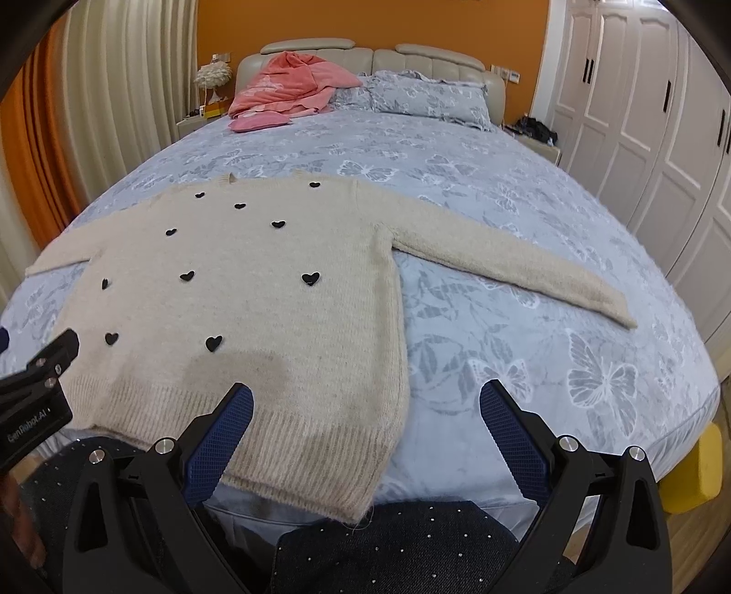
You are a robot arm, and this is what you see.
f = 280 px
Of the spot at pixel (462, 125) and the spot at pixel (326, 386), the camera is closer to the spot at pixel (326, 386).
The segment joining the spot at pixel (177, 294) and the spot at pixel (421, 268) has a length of 296 millimetres.
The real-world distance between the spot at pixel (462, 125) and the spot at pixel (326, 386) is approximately 1489 millimetres.
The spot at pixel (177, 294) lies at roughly 274 millimetres from the camera.
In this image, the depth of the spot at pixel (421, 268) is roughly 342 millimetres.
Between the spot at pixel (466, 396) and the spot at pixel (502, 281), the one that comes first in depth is the spot at pixel (466, 396).
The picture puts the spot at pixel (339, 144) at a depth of 709 millimetres.
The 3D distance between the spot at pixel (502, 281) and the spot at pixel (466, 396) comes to 178 millimetres.
